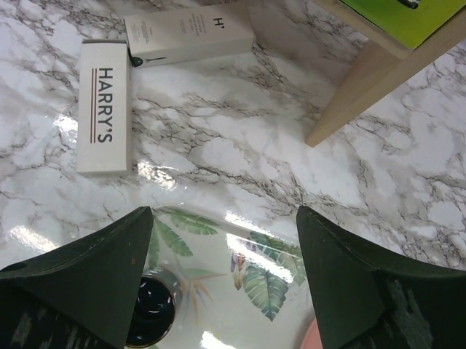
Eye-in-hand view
Tell me the sideways distance I'd have to cover to line up with the leaf-patterned tray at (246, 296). Measure in mm. Answer: right by 20 mm
Suppose you drive the end effector forward by 70 mm. Would you still come up short of the leaf-patterned tray? (Y/N) Answer: N
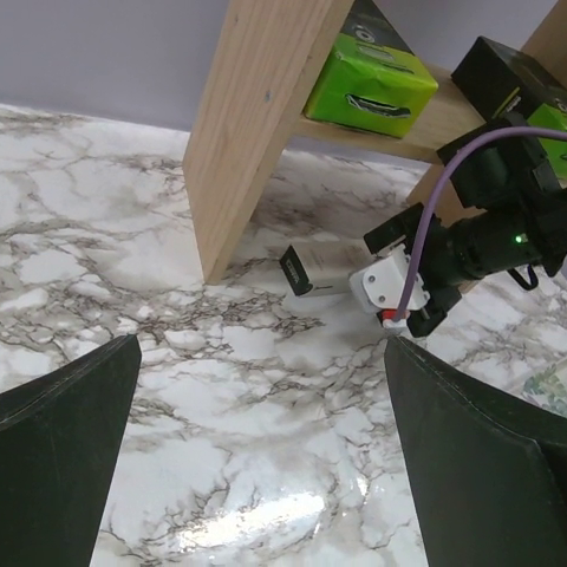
Tell me the sideways distance I'd have to cover to line up with the shelf board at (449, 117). Measure in mm. Answer: right by 186 mm
Suppose you drive the end effector forward by 700 mm. Would you still come up short of the shelf board? (Y/N) Answer: N
